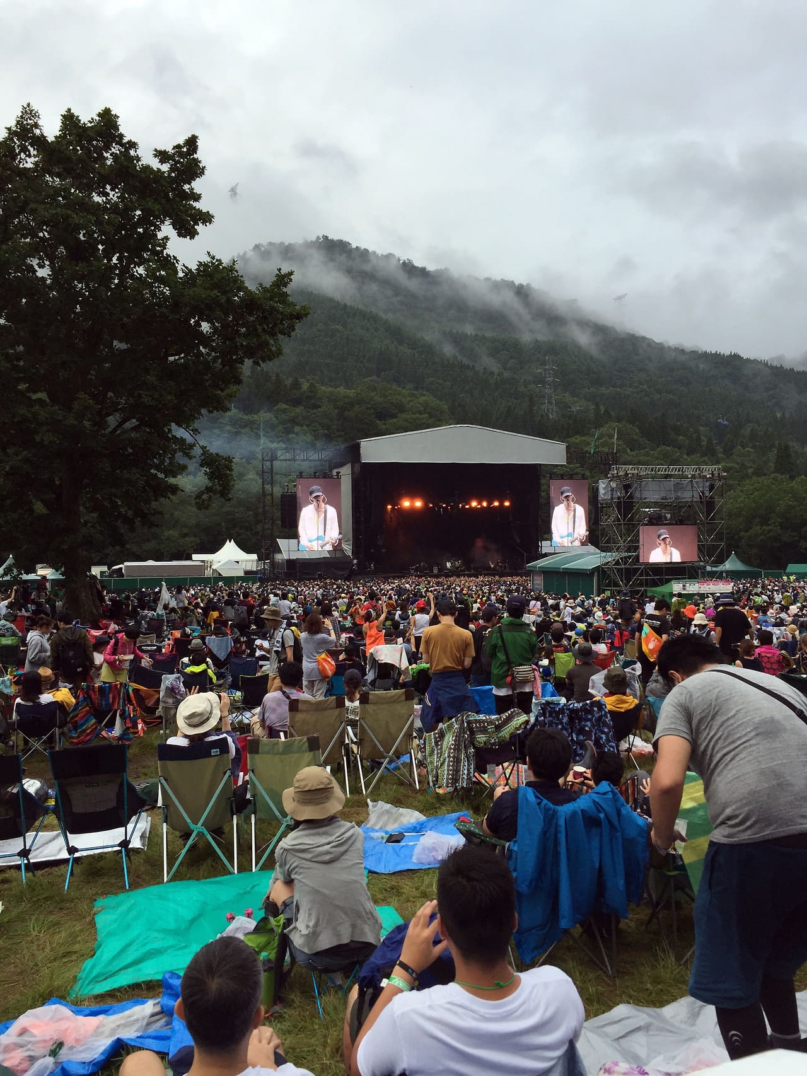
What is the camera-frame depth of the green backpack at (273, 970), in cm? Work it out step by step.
Opposite edges: (259, 920), (272, 1011)
Real size parallel to the image plane: about 36.5 cm
Apparent size = sqrt((272 - 259)^2 + (1011 - 920)^2) = 92 px
Focal length: about 770 px
Distance = focal length * real size / apparent size = 770 * 36.5 / 92 = 305.5 cm
